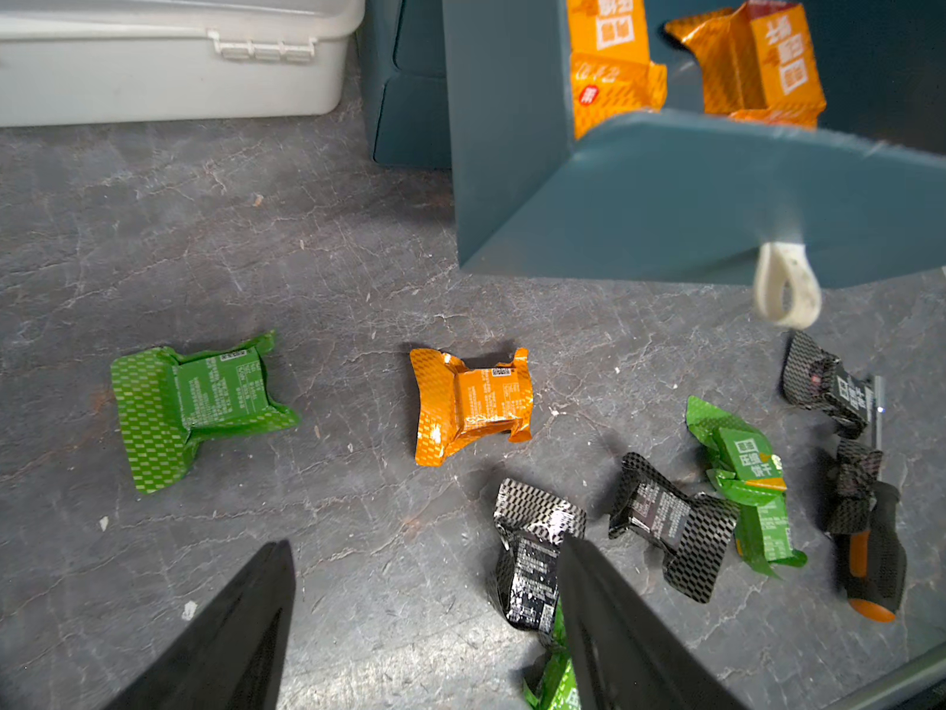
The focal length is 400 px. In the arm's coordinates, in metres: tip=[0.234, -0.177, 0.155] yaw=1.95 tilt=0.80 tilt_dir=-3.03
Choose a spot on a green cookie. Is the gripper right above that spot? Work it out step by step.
Green cookie: at (198, 405)
Where the gripper would land: (354, 514)
Error right in the picture ≈ -0.085 m
Error up in the picture ≈ 0.053 m
Picture right, in the arm's axes = (cos(yaw), sin(yaw)) = (cos(1.95), sin(1.95)) = (-0.370, 0.929)
Picture up, in the arm's axes = (-sin(yaw), cos(yaw)) = (-0.929, -0.370)
Move = error right × picture right + error up × picture up = -0.085 × (-0.370, 0.929) + 0.053 × (-0.929, -0.370) = (-0.018, -0.099) m
Target = tip + move = (0.234, -0.177) + (-0.018, -0.099) = (0.216, -0.276) m
Distance to move = √((-0.018)² + (-0.099)²) = 0.101 m
Lined up (within 0.02 m)? 0.101 ≥ 0.02, so no
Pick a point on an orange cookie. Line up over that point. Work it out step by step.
Orange cookie: at (469, 403)
Where the gripper would land: (354, 514)
Error right in the picture ≈ 0.067 m
Error up in the picture ≈ 0.060 m
Picture right, in the arm's axes = (cos(yaw), sin(yaw)) = (cos(1.95), sin(1.95)) = (-0.370, 0.929)
Picture up, in the arm's axes = (-sin(yaw), cos(yaw)) = (-0.929, -0.370)
Move = error right × picture right + error up × picture up = 0.067 × (-0.370, 0.929) + 0.060 × (-0.929, -0.370) = (-0.081, 0.040) m
Target = tip + move = (0.234, -0.177) + (-0.081, 0.040) = (0.153, -0.137) m
Distance to move = √((-0.081)² + 0.040²) = 0.090 m
Lined up before the move (within 0.02 m)? 0.090 ≥ 0.02, so no
